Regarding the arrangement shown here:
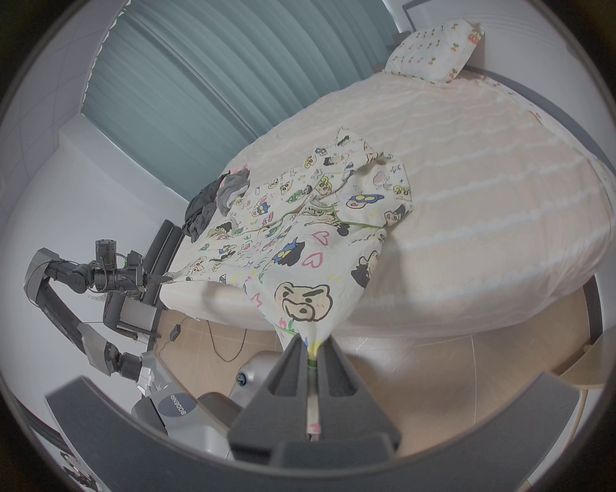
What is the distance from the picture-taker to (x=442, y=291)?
17.2 cm

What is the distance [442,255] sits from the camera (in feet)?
0.61

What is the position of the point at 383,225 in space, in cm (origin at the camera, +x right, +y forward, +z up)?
(10.5, 21.8, 2.9)

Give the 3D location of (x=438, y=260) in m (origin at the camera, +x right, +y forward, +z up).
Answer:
(0.174, 0.185, -0.019)

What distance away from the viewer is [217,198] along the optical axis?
0.65 m

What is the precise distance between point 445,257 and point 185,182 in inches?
111.14

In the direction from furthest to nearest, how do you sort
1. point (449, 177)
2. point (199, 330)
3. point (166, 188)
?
point (166, 188), point (199, 330), point (449, 177)

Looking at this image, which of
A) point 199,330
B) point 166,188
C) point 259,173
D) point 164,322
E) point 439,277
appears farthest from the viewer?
point 166,188

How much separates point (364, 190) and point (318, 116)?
0.78m

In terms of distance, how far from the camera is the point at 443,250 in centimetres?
18.5

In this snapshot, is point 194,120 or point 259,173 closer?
point 259,173

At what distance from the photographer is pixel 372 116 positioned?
17.92 inches

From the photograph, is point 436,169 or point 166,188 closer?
point 436,169

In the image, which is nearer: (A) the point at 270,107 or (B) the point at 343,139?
(B) the point at 343,139

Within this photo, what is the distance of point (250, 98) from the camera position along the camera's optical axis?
3.908ft

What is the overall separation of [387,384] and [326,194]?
2.034ft

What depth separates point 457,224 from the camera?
18.6 cm

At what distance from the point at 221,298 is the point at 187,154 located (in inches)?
85.63

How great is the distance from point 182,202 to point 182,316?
176.6cm

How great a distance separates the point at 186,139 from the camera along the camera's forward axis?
4.815ft

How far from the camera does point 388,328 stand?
0.733ft

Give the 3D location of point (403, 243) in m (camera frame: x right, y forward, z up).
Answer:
(0.140, 0.222, 0.004)

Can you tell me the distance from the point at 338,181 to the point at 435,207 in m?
0.18
